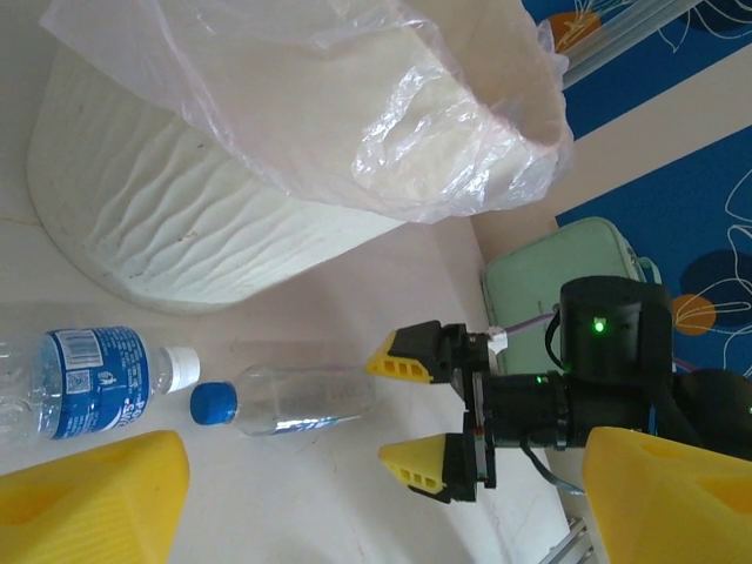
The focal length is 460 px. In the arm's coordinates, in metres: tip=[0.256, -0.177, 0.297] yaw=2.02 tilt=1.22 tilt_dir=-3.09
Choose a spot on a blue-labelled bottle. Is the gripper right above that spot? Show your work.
Blue-labelled bottle: at (88, 382)
Spot straight below the gripper: (16, 545)
Offset right in the picture: about -0.009 m, after correcting for the viewing angle (in raw pixels, the point is right of the landing spot)
Offset up in the picture: about 0.074 m
Picture right, in the arm's axes = (cos(yaw), sin(yaw)) = (cos(2.02), sin(2.02)) = (-0.434, 0.901)
Picture up, in the arm's axes = (-sin(yaw), cos(yaw)) = (-0.901, -0.434)
Move = offset right * picture right + offset up * picture up = -0.009 * (-0.434, 0.901) + 0.074 * (-0.901, -0.434) = (-0.063, -0.040) m
New position = tip + move = (0.256, -0.177) + (-0.063, -0.040) = (0.193, -0.217) m
Distance to move = sqrt((-0.063)^2 + (-0.040)^2) = 0.075 m
Lined up (within 0.02 m)? 0.075 >= 0.02, so no
